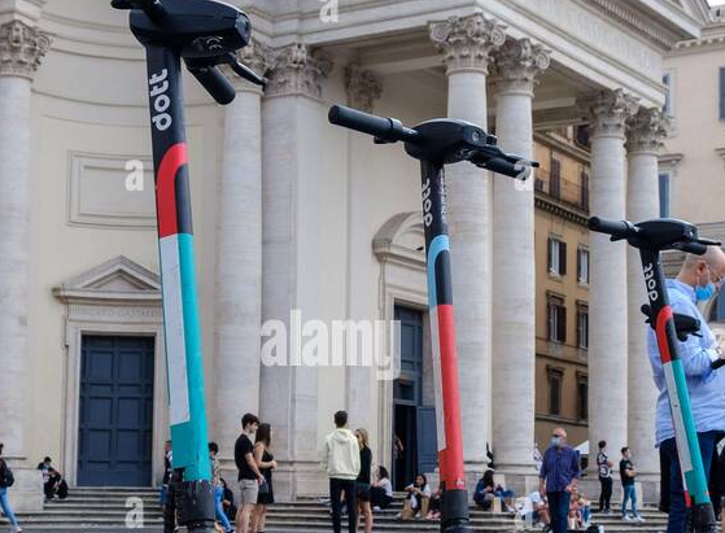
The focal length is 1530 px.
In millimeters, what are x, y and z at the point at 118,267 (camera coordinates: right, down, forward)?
(-4586, 27, 28840)

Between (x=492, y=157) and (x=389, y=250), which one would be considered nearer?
(x=492, y=157)

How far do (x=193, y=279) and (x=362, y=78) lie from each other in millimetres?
28327

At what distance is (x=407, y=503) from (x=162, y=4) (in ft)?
80.7

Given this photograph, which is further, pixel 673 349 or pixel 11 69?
pixel 11 69

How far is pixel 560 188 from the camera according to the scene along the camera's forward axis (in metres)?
57.1

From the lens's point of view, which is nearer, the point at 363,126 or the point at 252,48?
the point at 363,126

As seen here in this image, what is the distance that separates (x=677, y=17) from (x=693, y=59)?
14183 mm

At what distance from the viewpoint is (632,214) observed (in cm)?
3501

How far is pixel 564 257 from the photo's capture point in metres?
57.1

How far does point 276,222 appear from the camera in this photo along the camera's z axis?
29184 mm

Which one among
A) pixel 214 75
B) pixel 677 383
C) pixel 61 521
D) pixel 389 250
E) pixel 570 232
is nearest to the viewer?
pixel 214 75

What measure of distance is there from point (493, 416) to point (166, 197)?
25821 millimetres

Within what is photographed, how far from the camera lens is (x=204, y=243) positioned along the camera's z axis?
100 feet

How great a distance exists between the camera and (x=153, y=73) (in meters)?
3.83

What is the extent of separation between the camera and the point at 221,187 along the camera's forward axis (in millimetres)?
29081

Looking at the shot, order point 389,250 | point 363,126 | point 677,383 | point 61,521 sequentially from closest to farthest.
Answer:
point 363,126 → point 677,383 → point 61,521 → point 389,250

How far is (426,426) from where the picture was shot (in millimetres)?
33233

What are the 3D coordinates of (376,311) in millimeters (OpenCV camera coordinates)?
(292, 940, 31652)

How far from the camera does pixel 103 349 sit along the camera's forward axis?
29099mm

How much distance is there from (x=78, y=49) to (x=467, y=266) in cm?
855

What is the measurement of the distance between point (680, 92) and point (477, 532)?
27.6 m

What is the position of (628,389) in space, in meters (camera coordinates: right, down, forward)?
(6.05, 2.81, 34.90)
